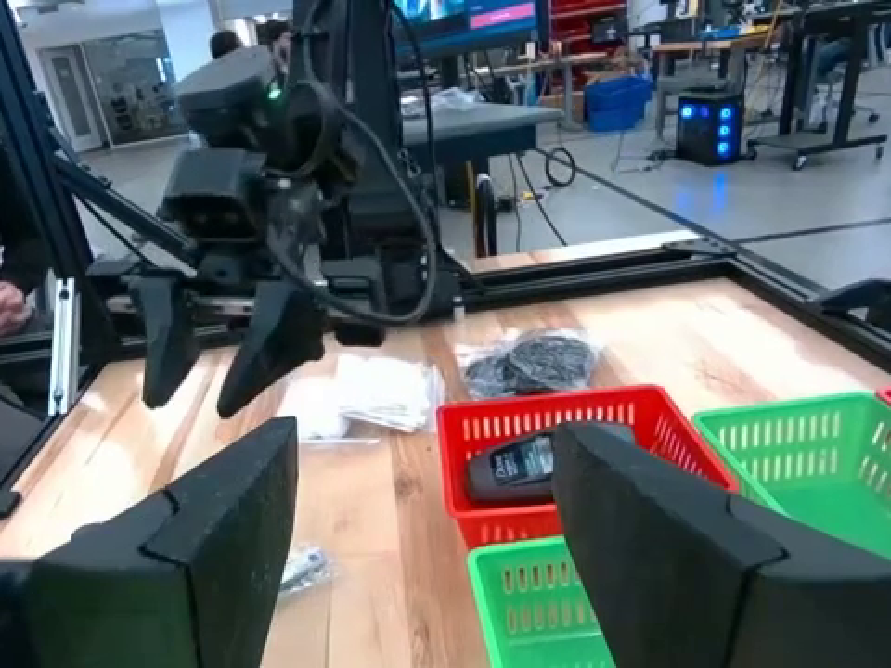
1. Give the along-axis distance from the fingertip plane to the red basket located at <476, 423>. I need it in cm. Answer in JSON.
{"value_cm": 27.5}
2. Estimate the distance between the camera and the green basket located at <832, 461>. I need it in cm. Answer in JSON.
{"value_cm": 37.7}
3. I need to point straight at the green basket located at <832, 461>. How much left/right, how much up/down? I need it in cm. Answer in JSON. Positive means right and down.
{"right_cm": 28.2, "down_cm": 15.1}
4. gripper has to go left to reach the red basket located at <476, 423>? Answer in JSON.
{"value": false}
